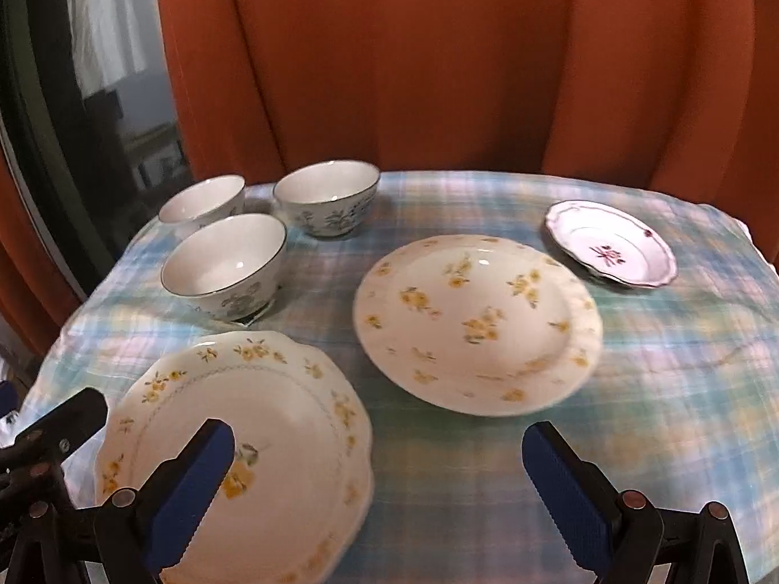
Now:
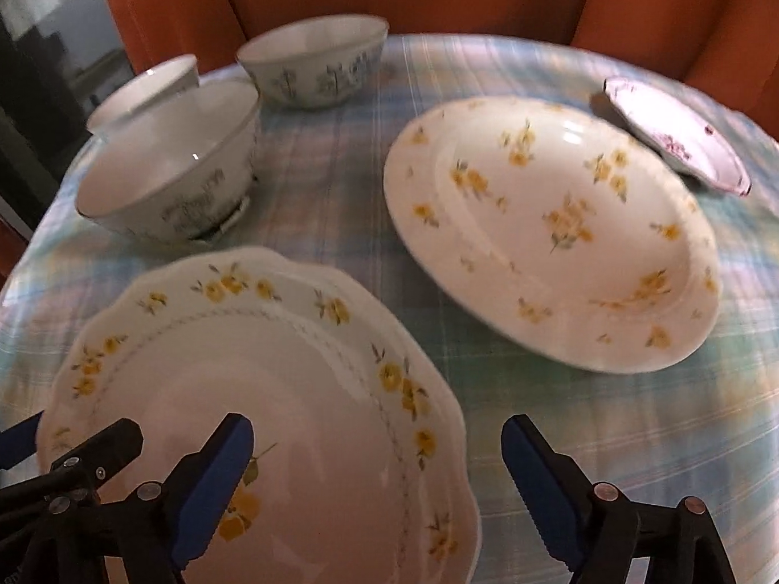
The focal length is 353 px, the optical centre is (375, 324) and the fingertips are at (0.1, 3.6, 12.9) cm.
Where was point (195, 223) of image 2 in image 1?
[240, 311]
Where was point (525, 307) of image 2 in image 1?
[419, 375]
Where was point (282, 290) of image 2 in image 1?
[288, 357]
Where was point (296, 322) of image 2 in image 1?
[293, 376]
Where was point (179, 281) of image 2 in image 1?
[226, 345]
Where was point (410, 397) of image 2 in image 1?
[347, 417]
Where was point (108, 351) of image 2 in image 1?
[172, 378]
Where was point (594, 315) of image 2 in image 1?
[470, 381]
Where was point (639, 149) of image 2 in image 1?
[552, 267]
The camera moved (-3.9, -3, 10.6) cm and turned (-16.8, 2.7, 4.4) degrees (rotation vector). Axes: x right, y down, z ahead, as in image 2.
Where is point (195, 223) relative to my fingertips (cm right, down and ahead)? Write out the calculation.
In image 1: (240, 311)
Lens distortion: too large to triangulate
Depth by eye ≈ 16.5 cm
Right of the camera ≈ -9.6 cm
Down from the camera ≈ -5.4 cm
From the fingertips = (right, down, depth) - fingertips = (-9.6, -5.4, 16.5) - (0.1, 3.6, 12.9) = (-9.7, -9.0, 3.6) cm
Would the fingertips close on that exact spot? no
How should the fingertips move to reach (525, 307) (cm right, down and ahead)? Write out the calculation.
In image 1: (419, 375)
Lens distortion: too large to triangulate
Depth by eye ≈ 12.7 cm
Right of the camera ≈ 5.8 cm
Down from the camera ≈ -0.6 cm
From the fingertips = (right, down, depth) - fingertips = (5.8, -0.6, 12.7) - (0.1, 3.6, 12.9) = (5.7, -4.2, -0.2) cm
Would the fingertips close on that exact spot? no
